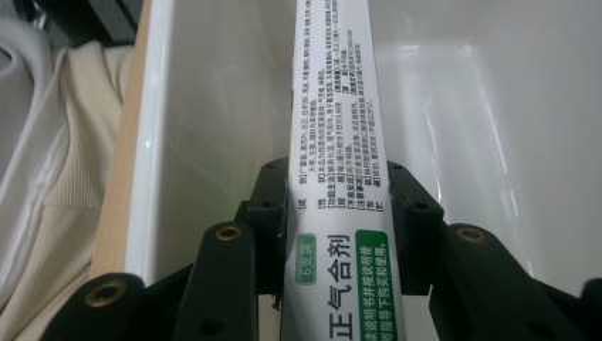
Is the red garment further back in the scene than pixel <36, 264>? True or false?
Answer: Not visible.
Checking: how far is pixel <449, 50> from my camera right now? (Unit: inches)
Answer: ~9.8 inches.
How much distance separates the camera from the long white-and-green printed carton? (Unit: inches)
Answer: ~3.8 inches.
